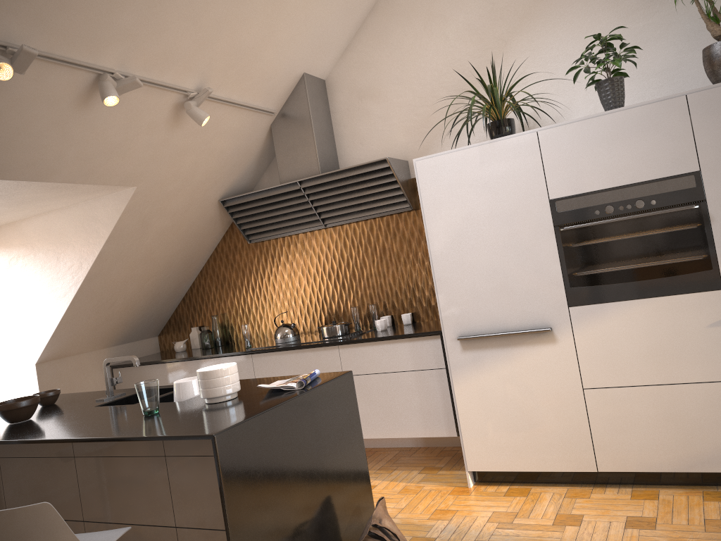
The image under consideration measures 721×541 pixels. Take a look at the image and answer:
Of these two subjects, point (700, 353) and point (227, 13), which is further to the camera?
point (227, 13)

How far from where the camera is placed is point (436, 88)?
14.9ft

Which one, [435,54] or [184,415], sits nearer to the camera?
[184,415]

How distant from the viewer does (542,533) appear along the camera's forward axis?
299cm

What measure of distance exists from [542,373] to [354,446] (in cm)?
121

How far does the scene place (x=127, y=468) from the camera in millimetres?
2830

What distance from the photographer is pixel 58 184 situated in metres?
3.74

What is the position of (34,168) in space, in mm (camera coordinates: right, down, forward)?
(-1828, -422, 3502)

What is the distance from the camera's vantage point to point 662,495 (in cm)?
319

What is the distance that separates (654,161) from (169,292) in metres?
4.04

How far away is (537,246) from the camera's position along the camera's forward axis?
137 inches

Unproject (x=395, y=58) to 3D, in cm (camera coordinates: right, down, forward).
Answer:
(26, -139, 467)

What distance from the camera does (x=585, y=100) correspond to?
4.07 meters

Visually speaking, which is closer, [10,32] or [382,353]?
[10,32]

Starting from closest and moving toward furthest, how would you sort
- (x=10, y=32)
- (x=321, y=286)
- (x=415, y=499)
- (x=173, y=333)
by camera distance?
(x=10, y=32) < (x=415, y=499) < (x=321, y=286) < (x=173, y=333)

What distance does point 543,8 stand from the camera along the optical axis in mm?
4165

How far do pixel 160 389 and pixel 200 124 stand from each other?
1626mm

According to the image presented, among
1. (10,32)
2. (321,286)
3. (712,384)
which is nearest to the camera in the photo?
(10,32)

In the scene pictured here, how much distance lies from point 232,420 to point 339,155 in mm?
2950

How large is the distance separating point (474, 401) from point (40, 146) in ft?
9.35

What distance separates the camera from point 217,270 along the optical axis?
5554mm

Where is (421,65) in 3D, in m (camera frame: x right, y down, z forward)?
(0.45, -1.31, 4.58)

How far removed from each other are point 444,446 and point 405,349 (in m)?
1.02
